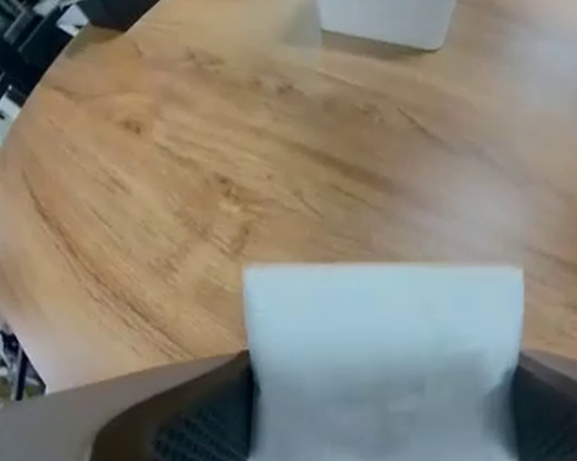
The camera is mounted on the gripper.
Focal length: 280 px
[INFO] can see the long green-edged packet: False
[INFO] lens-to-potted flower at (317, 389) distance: No potted flower visible
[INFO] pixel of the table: (576, 32)
